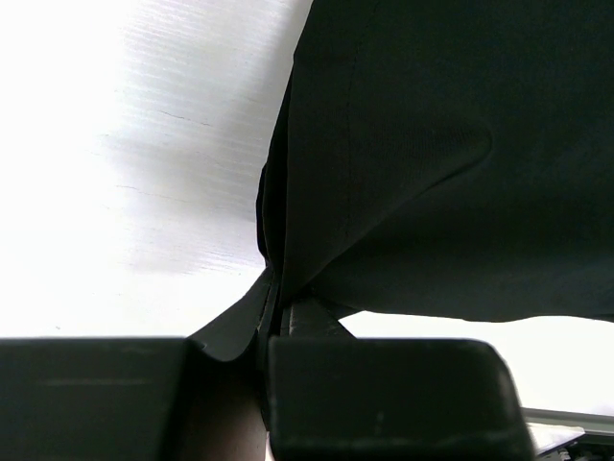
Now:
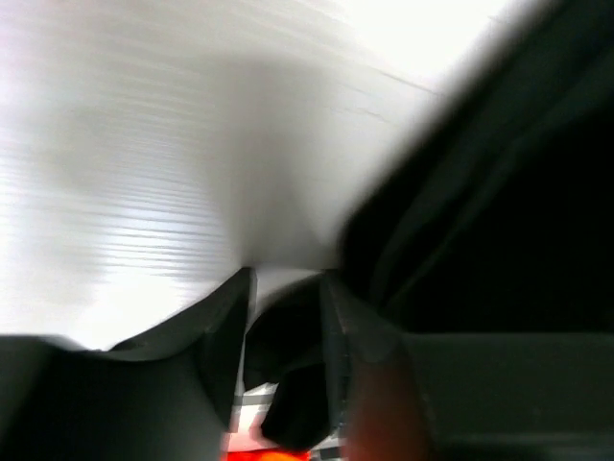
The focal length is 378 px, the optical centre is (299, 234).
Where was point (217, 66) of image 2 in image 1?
out of view
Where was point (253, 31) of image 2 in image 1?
out of view
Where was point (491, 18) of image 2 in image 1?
out of view
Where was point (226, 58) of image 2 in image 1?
out of view
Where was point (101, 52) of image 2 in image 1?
out of view
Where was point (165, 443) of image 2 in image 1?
on the gripper
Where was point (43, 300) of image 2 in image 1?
[199, 207]
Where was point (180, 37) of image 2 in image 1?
out of view
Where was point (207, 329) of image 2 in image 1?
on the gripper
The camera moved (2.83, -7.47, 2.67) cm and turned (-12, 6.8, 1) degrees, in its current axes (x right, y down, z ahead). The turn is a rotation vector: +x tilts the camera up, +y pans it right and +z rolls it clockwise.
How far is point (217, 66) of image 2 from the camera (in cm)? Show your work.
Same point in image 1: out of view, so can't triangulate
Depth by eye ≈ 7.6 cm
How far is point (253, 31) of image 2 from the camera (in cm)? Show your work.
Same point in image 1: out of view, so can't triangulate
Depth by eye ≈ 7.1 cm
